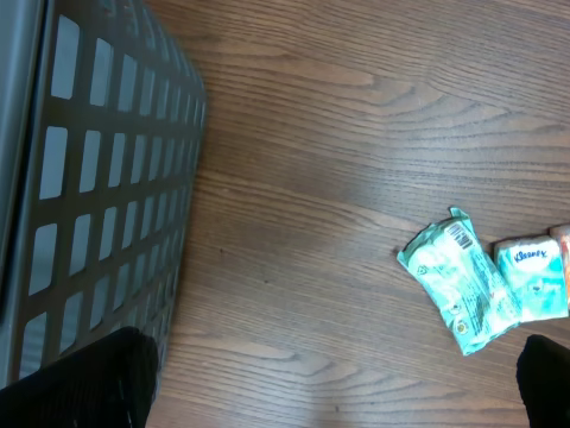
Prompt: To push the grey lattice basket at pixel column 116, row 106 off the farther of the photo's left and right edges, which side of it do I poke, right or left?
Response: Left

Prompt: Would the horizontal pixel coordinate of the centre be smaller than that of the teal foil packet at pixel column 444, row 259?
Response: Yes

